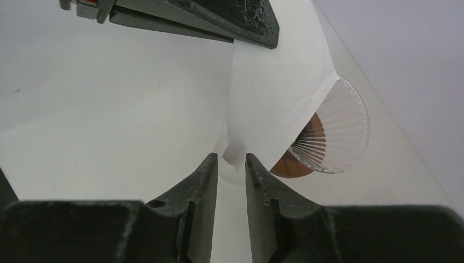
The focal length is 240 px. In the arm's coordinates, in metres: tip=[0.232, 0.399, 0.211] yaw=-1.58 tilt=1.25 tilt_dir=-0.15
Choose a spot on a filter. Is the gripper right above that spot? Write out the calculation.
Filter: pixel (279, 93)
Spot straight below the gripper: (174, 188)
Gap right in the picture ≈ 0.021 m
Gap up in the picture ≈ 0.038 m
Picture right, in the arm's axes = (cos(yaw), sin(yaw)) = (cos(-1.58), sin(-1.58)) = (-0.009, -1.000)
Picture up, in the arm's axes = (-sin(yaw), cos(yaw)) = (1.000, -0.009)
Move = gap right × picture right + gap up × picture up = 0.021 × (-0.009, -1.000) + 0.038 × (1.000, -0.009) = (0.038, -0.021) m
Goal = tip + move = (0.232, 0.399) + (0.038, -0.021) = (0.270, 0.378) m
Distance to move = √(0.038² + (-0.021)²) = 0.043 m
Lined up (within 0.02 m)? 0.043 ≥ 0.02, so no
